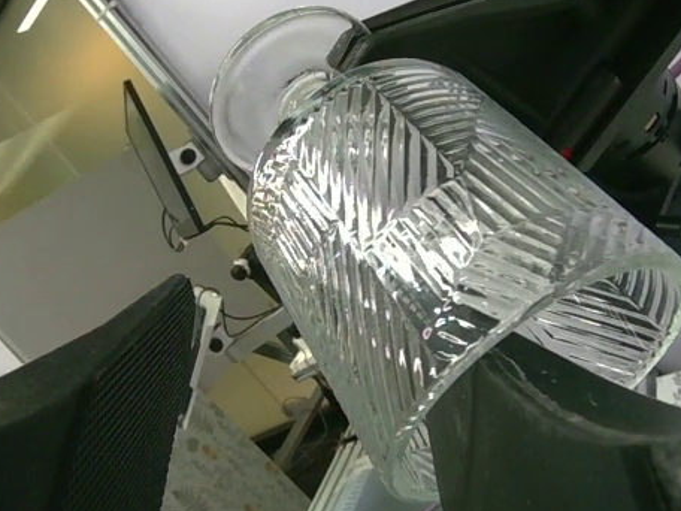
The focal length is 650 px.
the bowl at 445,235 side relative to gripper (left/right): right
